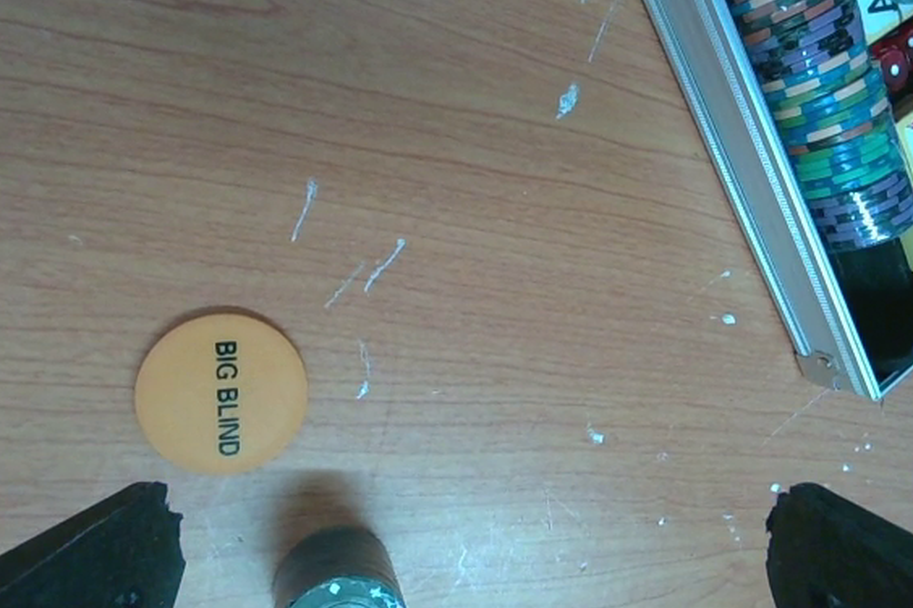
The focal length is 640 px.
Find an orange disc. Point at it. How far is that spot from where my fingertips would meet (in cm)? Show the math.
Where the fingertips would meet: pixel (474, 524), depth ≈ 9.5 cm
Orange disc: pixel (220, 384), depth ≈ 18.7 cm
Forward = object depth − fingertip depth = 18.7 − 9.5 = 9.2 cm
Right of the fingertips ≈ -7.4 cm
Down from the fingertips ≈ -0.8 cm
Total distance = √(forward² + right² + down²) = √(9.2² + (-7.4)² + (-0.8)²) = 11.8 cm
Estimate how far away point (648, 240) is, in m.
0.235
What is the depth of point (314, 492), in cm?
20.2
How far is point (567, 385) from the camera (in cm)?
22.9
